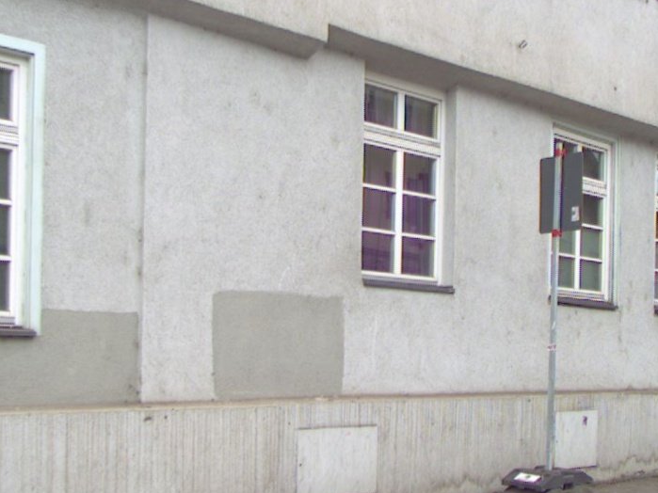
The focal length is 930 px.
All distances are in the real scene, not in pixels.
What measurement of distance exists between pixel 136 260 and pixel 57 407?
110cm

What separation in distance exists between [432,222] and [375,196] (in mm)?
629

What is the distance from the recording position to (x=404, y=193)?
7972mm

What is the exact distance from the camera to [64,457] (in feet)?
17.6

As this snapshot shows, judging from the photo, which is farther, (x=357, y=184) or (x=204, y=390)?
(x=357, y=184)

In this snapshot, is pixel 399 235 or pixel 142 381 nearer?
pixel 142 381

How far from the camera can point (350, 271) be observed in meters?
7.27

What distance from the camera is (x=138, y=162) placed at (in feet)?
20.0

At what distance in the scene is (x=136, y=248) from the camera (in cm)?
605

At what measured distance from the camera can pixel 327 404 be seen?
22.4ft

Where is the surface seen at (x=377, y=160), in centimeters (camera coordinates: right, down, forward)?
(40, -68, 802)

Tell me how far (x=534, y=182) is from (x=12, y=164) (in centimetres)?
505

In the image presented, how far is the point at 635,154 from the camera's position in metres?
10.2

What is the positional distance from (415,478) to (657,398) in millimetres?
3830

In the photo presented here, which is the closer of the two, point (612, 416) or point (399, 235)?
point (399, 235)

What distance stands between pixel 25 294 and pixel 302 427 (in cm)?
219

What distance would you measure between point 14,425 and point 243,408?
1.63 meters

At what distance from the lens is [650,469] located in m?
9.84

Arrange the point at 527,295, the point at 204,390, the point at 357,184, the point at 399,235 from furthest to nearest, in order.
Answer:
the point at 527,295 → the point at 399,235 → the point at 357,184 → the point at 204,390

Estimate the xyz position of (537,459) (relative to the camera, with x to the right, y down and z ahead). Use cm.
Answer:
(191, 188, 849)

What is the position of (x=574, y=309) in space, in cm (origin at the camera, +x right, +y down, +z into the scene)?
(239, 61, 926)

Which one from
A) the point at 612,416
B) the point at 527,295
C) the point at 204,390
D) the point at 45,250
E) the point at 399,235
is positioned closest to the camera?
the point at 45,250

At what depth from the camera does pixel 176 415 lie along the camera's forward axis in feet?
19.5
